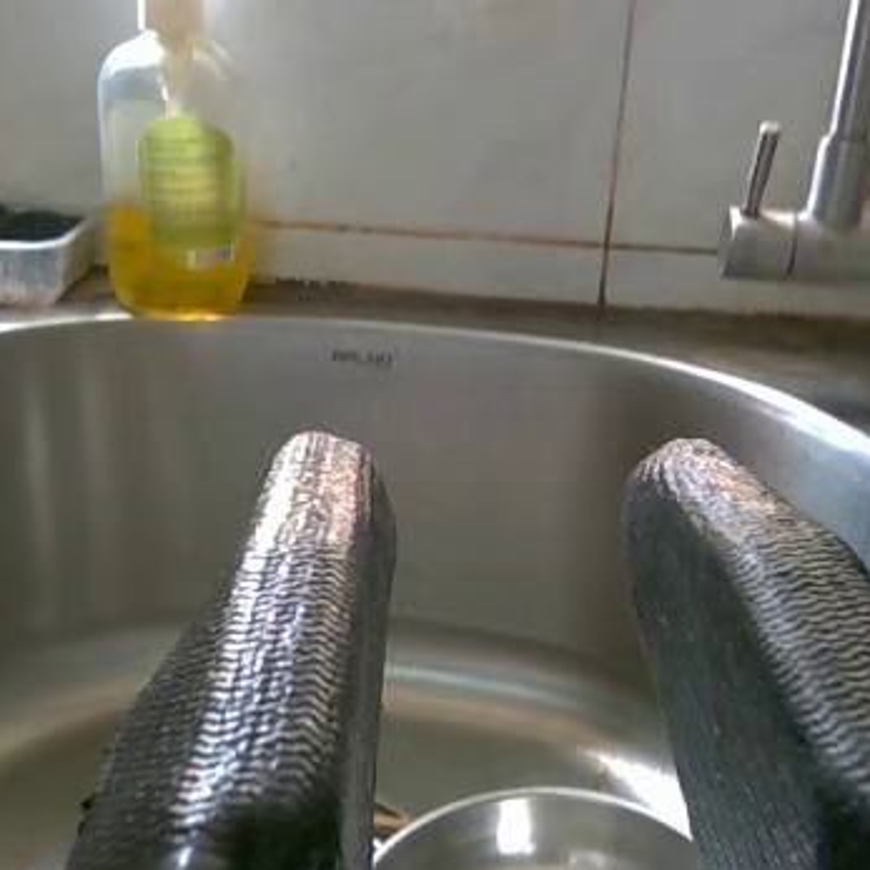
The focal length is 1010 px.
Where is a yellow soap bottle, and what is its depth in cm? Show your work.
Pixel: (174, 174)
Edges: (101, 113), (234, 106)
Size in pixels = √((234 - 101)² + (113 - 106)²) = 133 px
Physical size ≈ 6.5 cm
Depth = focal length × physical size / size in pixels = 1010 × 6.5 / 133 = 49.4 cm
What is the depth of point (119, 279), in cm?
51.1
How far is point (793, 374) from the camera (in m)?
0.462
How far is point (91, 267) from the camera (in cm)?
55.1
